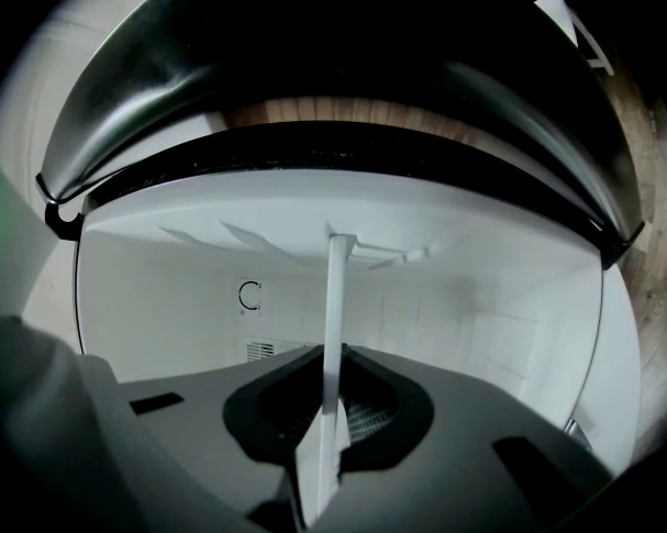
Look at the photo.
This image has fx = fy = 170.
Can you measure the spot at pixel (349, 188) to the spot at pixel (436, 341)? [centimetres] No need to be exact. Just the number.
27

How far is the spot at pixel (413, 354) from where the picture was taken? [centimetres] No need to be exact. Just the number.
22

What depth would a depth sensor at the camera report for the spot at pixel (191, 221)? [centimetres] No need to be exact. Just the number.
6

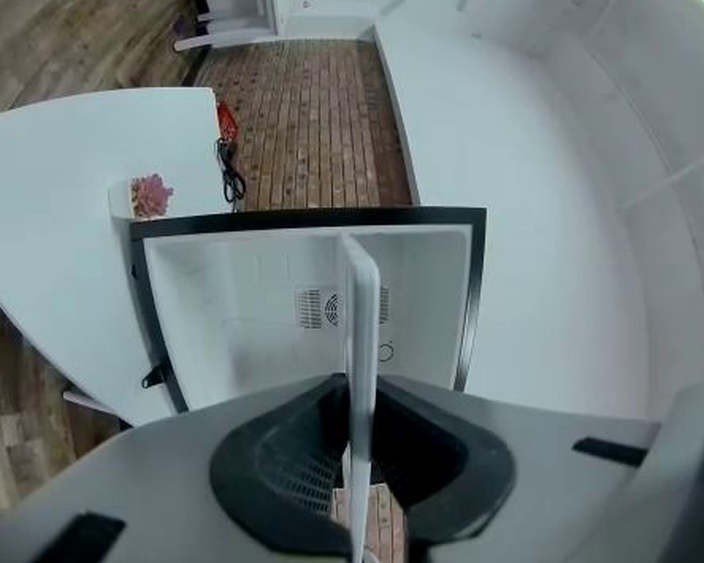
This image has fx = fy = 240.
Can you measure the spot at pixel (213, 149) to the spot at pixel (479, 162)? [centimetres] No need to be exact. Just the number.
117

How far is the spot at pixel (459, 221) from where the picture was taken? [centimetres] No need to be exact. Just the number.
27

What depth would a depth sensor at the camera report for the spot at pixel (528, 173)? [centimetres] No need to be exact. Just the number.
107

